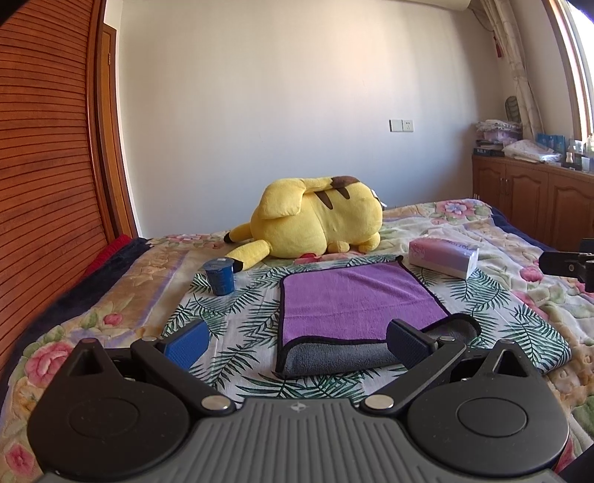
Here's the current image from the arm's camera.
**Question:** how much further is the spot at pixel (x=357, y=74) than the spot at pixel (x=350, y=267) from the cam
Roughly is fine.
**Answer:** 83 centimetres

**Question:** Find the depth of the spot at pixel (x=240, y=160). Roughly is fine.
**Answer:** 163 centimetres

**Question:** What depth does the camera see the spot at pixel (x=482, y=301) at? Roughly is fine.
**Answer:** 42 centimetres

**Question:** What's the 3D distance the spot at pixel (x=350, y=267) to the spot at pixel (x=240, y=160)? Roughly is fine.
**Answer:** 129 centimetres

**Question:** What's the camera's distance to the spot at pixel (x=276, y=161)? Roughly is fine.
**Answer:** 164 centimetres

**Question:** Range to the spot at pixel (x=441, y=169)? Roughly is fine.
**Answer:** 166 centimetres

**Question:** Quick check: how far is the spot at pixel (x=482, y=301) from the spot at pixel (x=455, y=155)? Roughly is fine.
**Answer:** 163 centimetres

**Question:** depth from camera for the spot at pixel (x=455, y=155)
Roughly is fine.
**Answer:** 162 centimetres

